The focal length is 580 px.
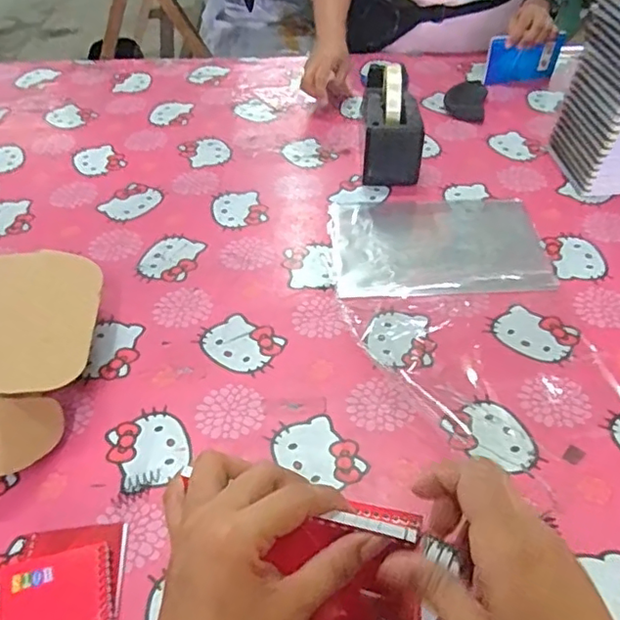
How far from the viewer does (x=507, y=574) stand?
0.25 m

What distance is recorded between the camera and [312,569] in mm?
283

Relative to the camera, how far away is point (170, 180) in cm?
84.6

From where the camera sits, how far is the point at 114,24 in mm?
1978

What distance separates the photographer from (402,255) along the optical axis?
2.387 ft

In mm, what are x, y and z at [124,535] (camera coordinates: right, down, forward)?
(-156, 190, 490)

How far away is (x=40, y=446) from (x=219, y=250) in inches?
12.69

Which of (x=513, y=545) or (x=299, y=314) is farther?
(x=299, y=314)

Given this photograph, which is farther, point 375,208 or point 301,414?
point 375,208

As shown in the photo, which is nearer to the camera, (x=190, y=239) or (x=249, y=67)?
(x=190, y=239)

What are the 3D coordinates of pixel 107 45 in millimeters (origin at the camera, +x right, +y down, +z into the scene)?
(-702, -915, 2008)

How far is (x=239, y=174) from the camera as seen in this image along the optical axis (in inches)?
33.75

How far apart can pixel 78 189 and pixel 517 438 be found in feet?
2.21

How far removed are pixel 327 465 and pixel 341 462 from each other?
0.01m

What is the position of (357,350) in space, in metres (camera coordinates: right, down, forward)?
(0.051, 0.043, 0.621)

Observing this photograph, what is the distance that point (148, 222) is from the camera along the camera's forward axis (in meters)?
0.79

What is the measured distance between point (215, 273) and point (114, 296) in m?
0.12

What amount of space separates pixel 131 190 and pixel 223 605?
0.69 metres

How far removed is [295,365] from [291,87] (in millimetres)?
650

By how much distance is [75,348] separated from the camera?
0.54 metres

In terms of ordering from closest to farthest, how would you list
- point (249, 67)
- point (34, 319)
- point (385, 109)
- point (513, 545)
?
point (513, 545) → point (34, 319) → point (385, 109) → point (249, 67)

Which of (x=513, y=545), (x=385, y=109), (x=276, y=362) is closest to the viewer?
(x=513, y=545)

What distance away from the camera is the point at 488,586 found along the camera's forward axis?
24.7 centimetres
